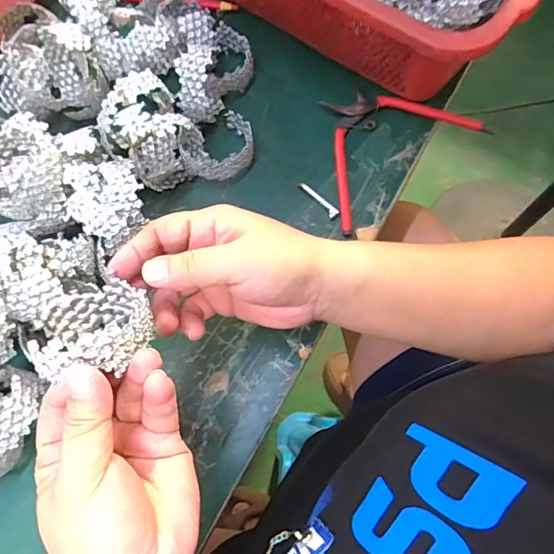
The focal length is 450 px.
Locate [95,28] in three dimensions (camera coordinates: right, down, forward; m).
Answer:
(-0.159, -0.217, 0.392)

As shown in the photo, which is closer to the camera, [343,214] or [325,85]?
[343,214]

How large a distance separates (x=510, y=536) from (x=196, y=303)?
0.664ft

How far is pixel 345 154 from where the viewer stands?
0.39m

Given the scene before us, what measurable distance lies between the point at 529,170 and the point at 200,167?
1.10 m

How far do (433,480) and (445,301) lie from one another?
0.367 ft

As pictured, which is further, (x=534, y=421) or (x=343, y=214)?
(x=343, y=214)

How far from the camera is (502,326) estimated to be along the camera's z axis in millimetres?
279

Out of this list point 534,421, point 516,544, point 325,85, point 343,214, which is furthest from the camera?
point 325,85

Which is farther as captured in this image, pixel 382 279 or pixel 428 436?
pixel 382 279

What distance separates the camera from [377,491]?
0.701 feet

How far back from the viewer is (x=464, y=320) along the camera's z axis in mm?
279

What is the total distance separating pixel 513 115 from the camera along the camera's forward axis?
3.700 ft

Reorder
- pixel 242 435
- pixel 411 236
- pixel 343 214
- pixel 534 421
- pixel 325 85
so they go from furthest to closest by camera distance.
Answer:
1. pixel 411 236
2. pixel 325 85
3. pixel 343 214
4. pixel 242 435
5. pixel 534 421

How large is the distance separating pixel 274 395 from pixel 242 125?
0.23 m

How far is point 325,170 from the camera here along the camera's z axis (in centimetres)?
38.4

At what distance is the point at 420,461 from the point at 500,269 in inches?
5.41

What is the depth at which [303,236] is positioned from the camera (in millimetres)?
261

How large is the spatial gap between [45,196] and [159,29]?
17.2 centimetres

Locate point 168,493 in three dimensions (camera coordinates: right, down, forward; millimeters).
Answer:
(-52, 104, 216)

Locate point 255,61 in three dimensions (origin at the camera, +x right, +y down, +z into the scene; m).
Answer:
(-0.021, -0.205, 0.424)

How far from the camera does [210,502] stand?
302mm

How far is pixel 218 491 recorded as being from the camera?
0.31m
